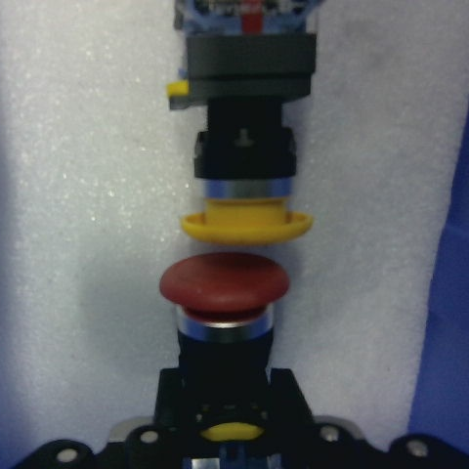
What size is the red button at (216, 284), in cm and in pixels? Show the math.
Actual size ≈ 3.8 cm
Edge pixels: (160, 284), (288, 284)
Size in the image = 288 - 160 = 128 px
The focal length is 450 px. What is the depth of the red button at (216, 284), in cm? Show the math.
Distance = focal length · actual size / size in the image = 450 · 3.8 / 128 = 13.4 cm
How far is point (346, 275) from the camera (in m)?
0.163
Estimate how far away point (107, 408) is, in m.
0.170
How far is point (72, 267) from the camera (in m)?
0.156
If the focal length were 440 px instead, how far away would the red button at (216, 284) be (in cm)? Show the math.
Distance = focal length · actual size / size in the image = 440 · 3.8 / 128 = 13.1 cm
